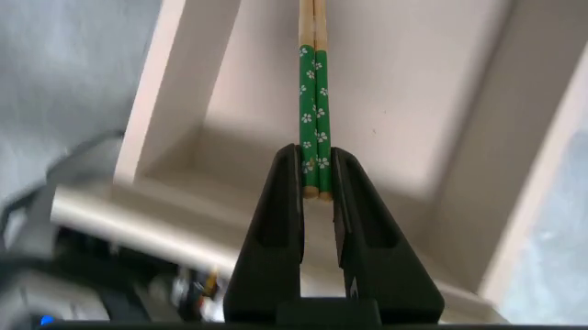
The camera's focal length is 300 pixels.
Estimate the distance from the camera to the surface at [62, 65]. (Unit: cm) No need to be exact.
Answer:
76
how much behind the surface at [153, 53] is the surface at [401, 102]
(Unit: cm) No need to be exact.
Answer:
16
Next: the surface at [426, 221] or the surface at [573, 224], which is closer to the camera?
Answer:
surface at [426, 221]
